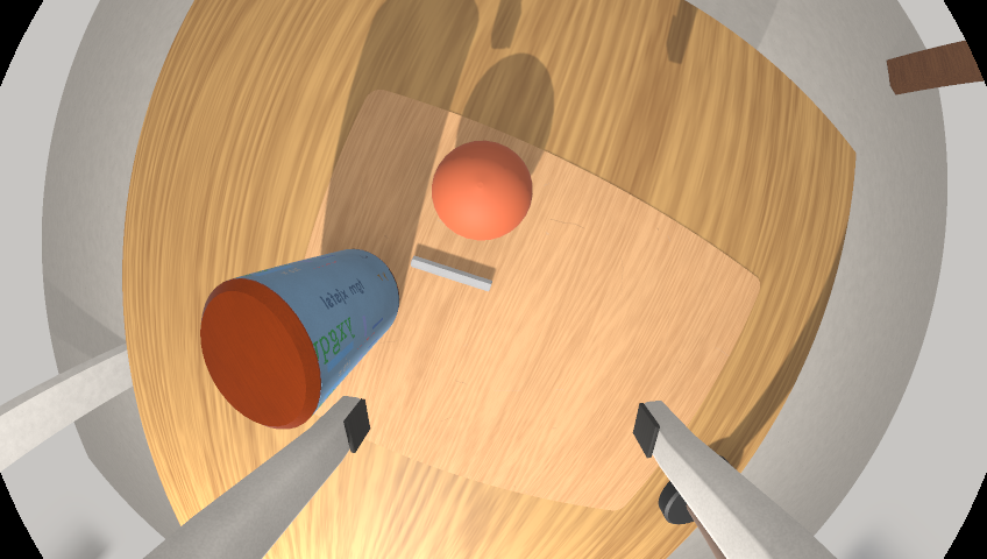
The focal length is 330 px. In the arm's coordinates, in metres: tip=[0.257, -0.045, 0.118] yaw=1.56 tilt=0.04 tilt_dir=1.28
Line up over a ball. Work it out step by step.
Ball: at (482, 190)
Spot straight below the gripper: (496, 320)
Offset right in the picture ≈ -0.008 m
Offset up in the picture ≈ 0.082 m
Picture right, in the arm's axes = (cos(yaw), sin(yaw)) = (cos(1.56), sin(1.56)) = (0.011, 1.000)
Picture up, in the arm's axes = (-sin(yaw), cos(yaw)) = (-1.000, 0.011)
Move = offset right * picture right + offset up * picture up = -0.008 * (0.011, 1.000) + 0.082 * (-1.000, 0.011) = (-0.082, -0.007) m
New position = tip + move = (0.257, -0.045) + (-0.082, -0.007) = (0.175, -0.052) m
Distance to move = sqrt((-0.082)^2 + (-0.007)^2) = 0.082 m
Lined up already (within 0.02 m)? 0.082 >= 0.02, so no
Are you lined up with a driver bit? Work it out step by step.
Driver bit: at (451, 273)
Spot straight below the gripper: (496, 320)
Offset right in the picture ≈ -0.029 m
Offset up in the picture ≈ 0.034 m
Picture right, in the arm's axes = (cos(yaw), sin(yaw)) = (cos(1.56), sin(1.56)) = (0.011, 1.000)
Picture up, in the arm's axes = (-sin(yaw), cos(yaw)) = (-1.000, 0.011)
Move = offset right * picture right + offset up * picture up = -0.029 * (0.011, 1.000) + 0.034 * (-1.000, 0.011) = (-0.034, -0.029) m
New position = tip + move = (0.257, -0.045) + (-0.034, -0.029) = (0.223, -0.074) m
Distance to move = sqrt((-0.034)^2 + (-0.029)^2) = 0.045 m
Lined up (within 0.02 m)? 0.045 >= 0.02, so no
